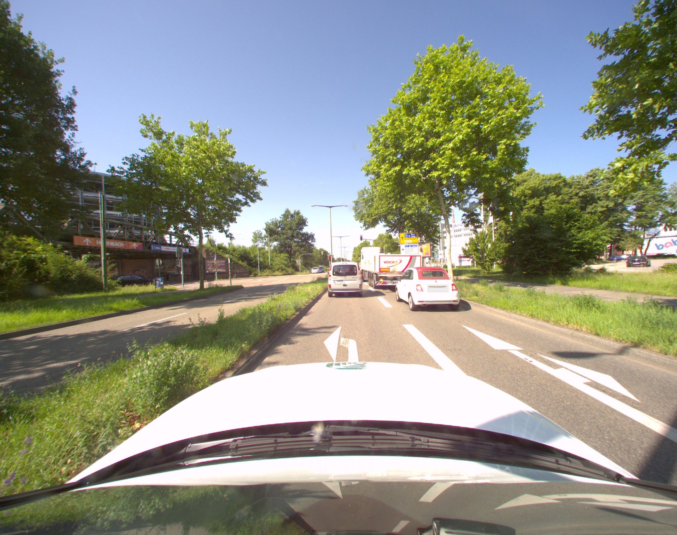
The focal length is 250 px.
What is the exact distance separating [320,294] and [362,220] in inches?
674

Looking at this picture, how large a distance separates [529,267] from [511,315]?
14769mm

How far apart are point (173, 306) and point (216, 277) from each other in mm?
33945

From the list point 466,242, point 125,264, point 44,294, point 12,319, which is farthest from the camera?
point 125,264

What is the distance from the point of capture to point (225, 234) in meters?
23.6

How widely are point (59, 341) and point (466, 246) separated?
29819 millimetres

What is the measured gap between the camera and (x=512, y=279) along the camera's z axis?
63.6 ft

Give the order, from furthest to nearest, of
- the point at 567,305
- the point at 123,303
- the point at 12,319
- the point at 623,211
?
the point at 623,211, the point at 123,303, the point at 12,319, the point at 567,305

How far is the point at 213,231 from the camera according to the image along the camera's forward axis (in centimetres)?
2360

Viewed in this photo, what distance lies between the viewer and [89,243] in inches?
1172

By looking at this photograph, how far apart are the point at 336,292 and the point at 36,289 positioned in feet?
70.1

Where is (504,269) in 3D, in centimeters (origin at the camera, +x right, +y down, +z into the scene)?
(1412, 35, 2221)

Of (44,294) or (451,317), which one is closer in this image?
(451,317)

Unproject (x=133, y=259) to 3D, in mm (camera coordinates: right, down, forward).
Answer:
(-37377, -1164, 45112)

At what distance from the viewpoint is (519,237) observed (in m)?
18.4

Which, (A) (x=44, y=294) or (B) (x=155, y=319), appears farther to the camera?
(A) (x=44, y=294)

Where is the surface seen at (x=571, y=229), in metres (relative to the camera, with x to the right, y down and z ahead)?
(15.03, -2.39, 16.67)

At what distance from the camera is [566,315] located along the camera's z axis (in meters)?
5.78

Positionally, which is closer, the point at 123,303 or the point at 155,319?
the point at 155,319

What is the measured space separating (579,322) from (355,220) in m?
25.2

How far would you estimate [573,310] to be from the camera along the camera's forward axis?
6.19 metres

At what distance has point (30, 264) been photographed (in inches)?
721

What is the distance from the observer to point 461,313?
7895 millimetres
